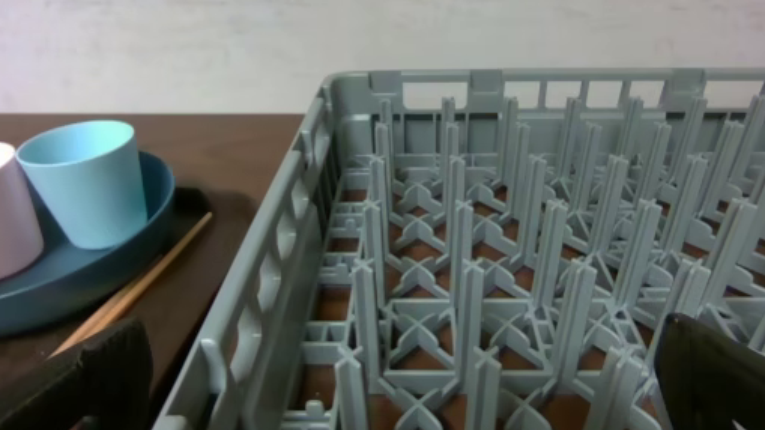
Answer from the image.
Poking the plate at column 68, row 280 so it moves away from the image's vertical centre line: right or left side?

right

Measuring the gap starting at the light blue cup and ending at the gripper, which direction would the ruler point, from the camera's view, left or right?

right

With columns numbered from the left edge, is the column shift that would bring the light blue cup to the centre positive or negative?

positive

